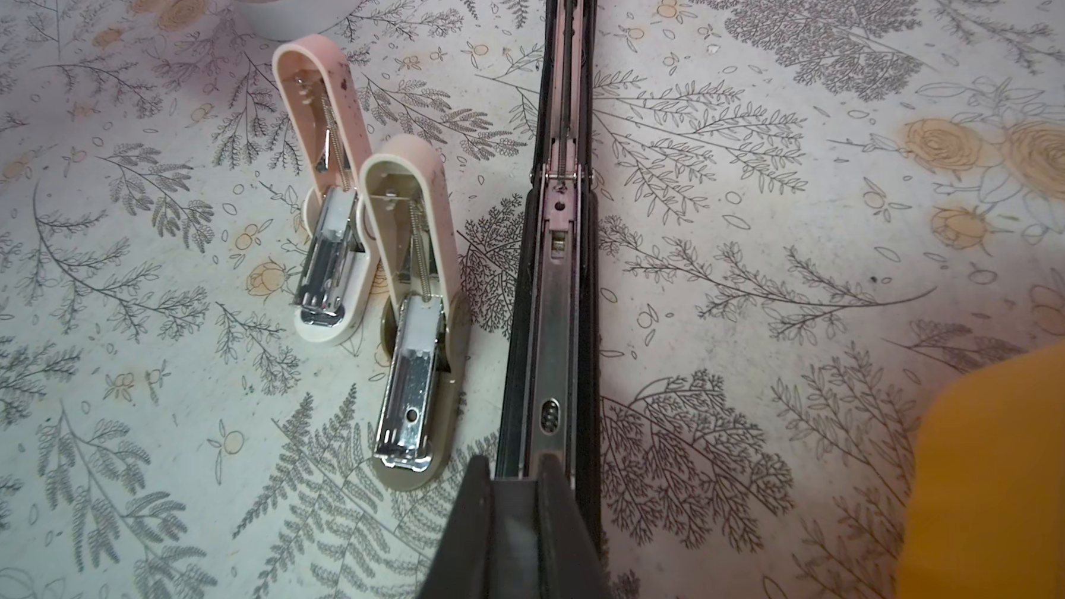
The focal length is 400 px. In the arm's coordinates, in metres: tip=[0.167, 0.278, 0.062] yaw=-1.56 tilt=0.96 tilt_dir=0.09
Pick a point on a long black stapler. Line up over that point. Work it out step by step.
Long black stapler: at (560, 275)
Spot straight below the gripper: (511, 479)
Offset right in the image: about 0.015 m
Offset up in the image: about 0.060 m
Image right, in the arm's axes = (cos(yaw), sin(yaw)) = (cos(-1.56), sin(-1.56)) = (0.011, -1.000)
Image up, in the arm's axes = (-sin(yaw), cos(yaw)) = (1.000, 0.011)
Move = offset right * image right + offset up * image up = 0.015 * (0.011, -1.000) + 0.060 * (1.000, 0.011) = (0.060, -0.014) m
Goal = tip + move = (0.167, 0.278) + (0.060, -0.014) = (0.227, 0.264) m
Distance to move = sqrt(0.060^2 + (-0.014)^2) = 0.062 m
Lined up before moving (within 0.02 m)? 0.062 >= 0.02, so no
